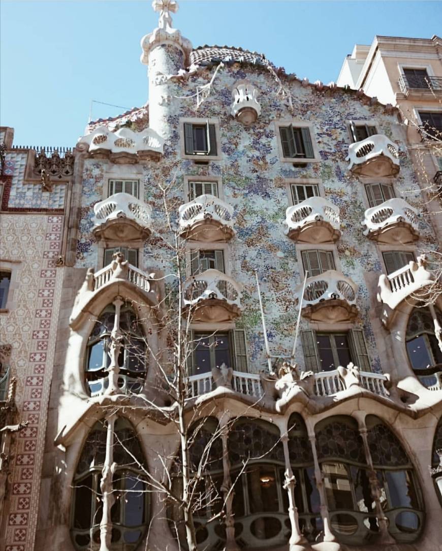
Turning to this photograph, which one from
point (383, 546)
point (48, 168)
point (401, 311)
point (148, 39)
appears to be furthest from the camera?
point (148, 39)

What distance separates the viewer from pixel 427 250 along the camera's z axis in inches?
776

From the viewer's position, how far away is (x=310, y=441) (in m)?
14.6

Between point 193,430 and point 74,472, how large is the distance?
2919 millimetres

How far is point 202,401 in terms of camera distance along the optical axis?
14.6 m

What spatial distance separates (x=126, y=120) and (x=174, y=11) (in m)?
6.78

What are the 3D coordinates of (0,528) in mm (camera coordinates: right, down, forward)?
(-4980, 5719, 13766)

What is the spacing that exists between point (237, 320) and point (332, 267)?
371 cm

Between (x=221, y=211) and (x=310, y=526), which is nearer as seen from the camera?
(x=310, y=526)

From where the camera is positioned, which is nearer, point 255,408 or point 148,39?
point 255,408

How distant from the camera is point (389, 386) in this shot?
16141 millimetres

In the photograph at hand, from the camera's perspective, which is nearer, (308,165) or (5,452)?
(5,452)

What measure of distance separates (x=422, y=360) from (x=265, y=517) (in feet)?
20.8

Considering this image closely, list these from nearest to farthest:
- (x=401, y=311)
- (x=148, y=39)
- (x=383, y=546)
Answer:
(x=383, y=546) → (x=401, y=311) → (x=148, y=39)

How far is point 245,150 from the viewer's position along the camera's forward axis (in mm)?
21859

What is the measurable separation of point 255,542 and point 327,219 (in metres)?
10.1

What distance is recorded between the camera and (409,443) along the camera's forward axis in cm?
1526

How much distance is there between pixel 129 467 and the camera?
13828 millimetres

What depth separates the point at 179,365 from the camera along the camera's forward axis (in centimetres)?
1152

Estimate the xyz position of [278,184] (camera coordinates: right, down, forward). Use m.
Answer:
(1.98, -3.16, 21.11)

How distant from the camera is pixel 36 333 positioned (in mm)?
16938

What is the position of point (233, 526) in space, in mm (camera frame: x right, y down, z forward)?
(277, 5590, 13562)

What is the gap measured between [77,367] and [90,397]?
109cm
